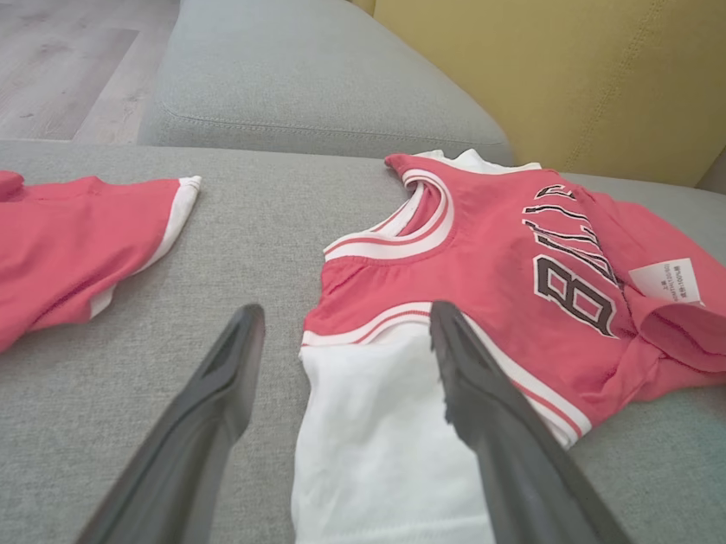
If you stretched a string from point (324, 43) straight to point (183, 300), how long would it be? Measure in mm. Somewhere around 713 millimeters.
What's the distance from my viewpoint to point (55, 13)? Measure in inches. Its depth is about 75.5 inches.
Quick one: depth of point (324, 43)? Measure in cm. I'd say 78.2 centimeters.
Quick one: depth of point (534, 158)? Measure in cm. I'd say 70.1 centimeters.
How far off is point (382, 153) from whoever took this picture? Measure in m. Looks like 0.597 meters.
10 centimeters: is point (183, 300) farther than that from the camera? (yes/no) yes
